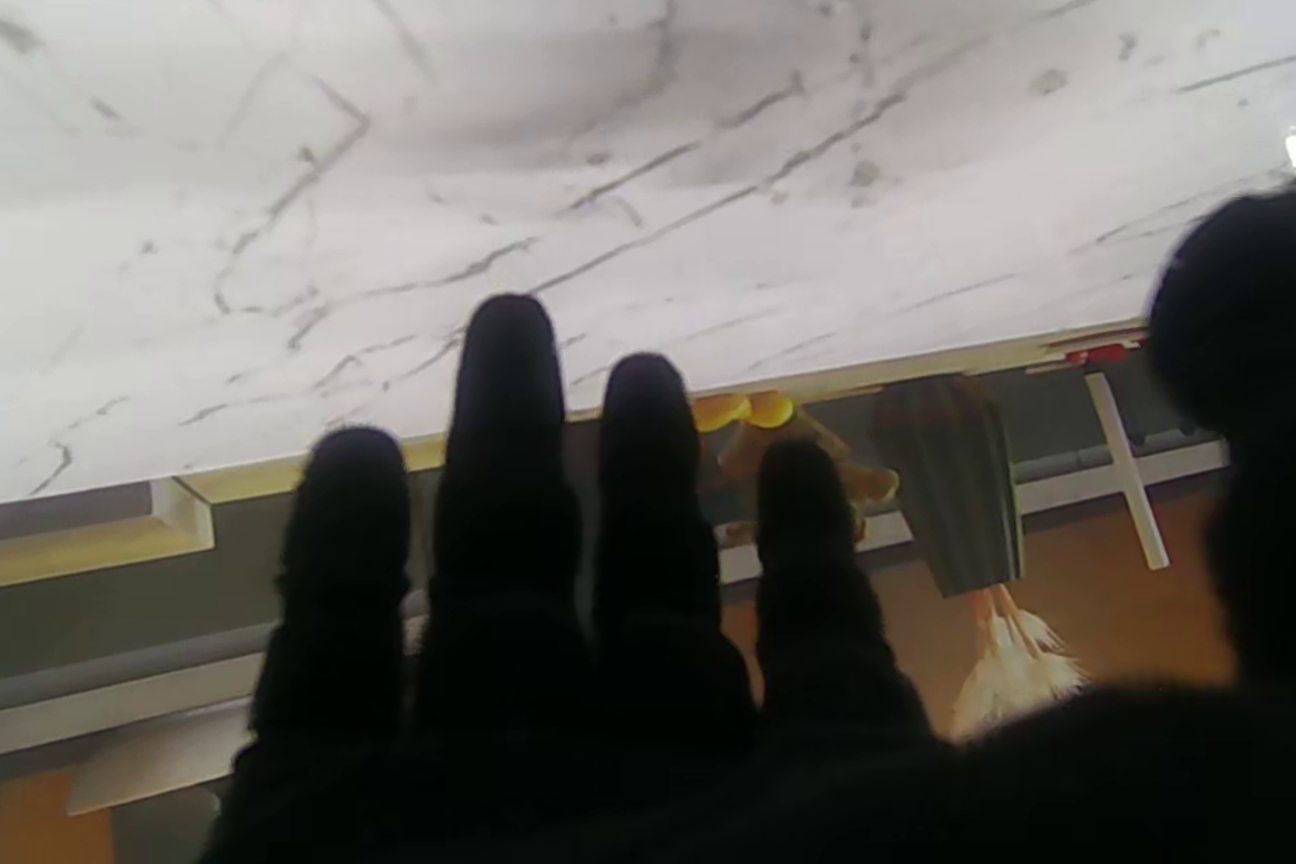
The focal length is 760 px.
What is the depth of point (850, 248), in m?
0.222
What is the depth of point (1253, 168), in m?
0.217
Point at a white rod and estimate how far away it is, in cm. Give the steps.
Position in the image: (1096, 379)
Endpoints: (1093, 372), (1160, 568)
Span in the image = sqrt((1160 - 1093)^2 + (568 - 372)^2) = 207 px
Actual span ≈ 18.8 cm
Distance from the camera = focal length * actual span / span in the image = 760 * 18.8 / 207 = 69.0 cm
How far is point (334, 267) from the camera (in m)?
0.175
